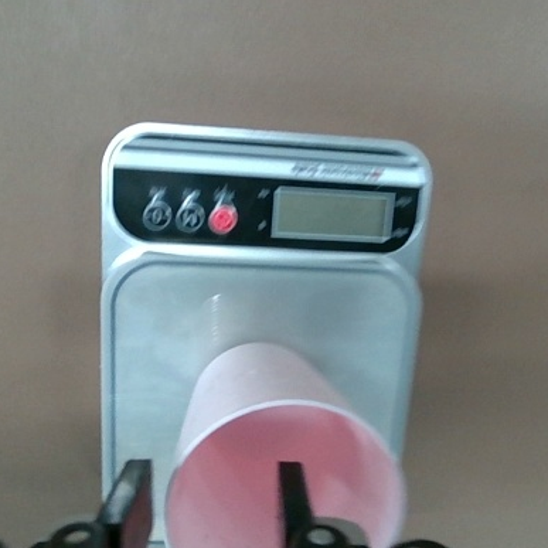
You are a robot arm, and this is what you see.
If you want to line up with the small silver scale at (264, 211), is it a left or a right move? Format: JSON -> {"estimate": "right"}
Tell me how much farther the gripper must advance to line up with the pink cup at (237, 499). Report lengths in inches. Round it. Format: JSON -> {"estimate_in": 2}
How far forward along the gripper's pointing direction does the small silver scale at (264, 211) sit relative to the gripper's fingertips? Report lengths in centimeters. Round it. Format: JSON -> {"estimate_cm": 9}
